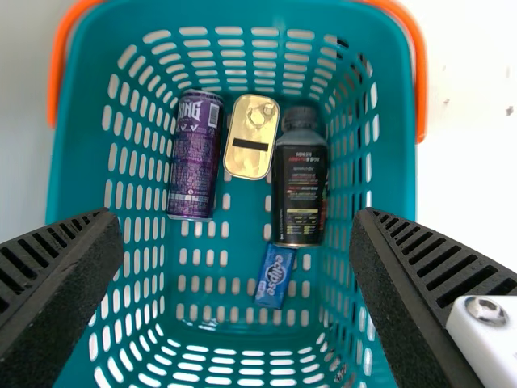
width check, the dark bottle vs 3.6 cm: is it wider
Yes or no?
Yes
Okay, and how long is the dark bottle? No need to be exact. Use a full sentence.
A ruler laid along the dark bottle would read about 17 cm.
The dark bottle — depth? No need to be exact. Use a full sentence.
Seen from the camera, the dark bottle lies at a depth of 36 cm.
